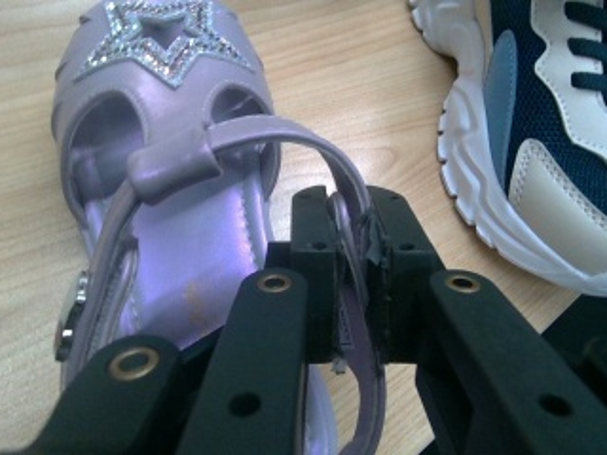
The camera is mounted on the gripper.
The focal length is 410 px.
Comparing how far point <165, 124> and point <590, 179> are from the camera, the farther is point <590, 179>.
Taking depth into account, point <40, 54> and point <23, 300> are 99 mm apart.
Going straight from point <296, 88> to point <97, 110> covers 111 mm.
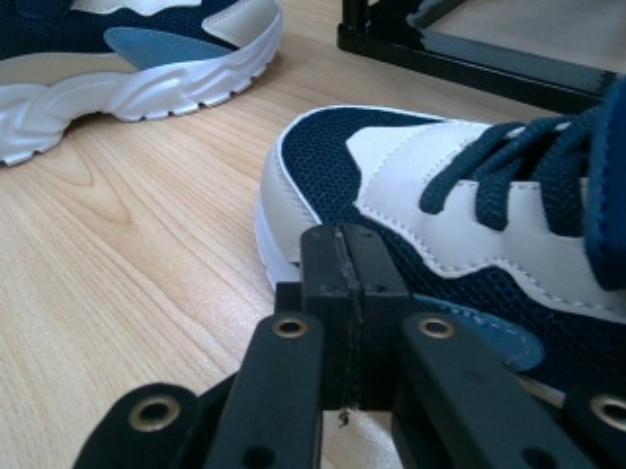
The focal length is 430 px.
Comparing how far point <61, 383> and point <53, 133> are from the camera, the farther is point <53, 133>.
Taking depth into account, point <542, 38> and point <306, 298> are 274 mm apart.
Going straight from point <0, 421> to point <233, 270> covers 88 mm.
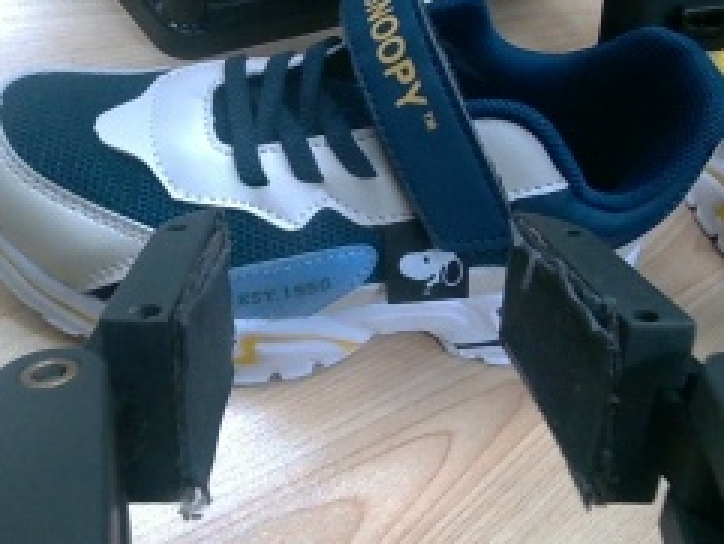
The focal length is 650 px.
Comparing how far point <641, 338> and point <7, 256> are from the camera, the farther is point <7, 256>.
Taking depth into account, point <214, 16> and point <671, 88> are 177 mm apart.
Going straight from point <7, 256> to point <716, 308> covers 284 mm.
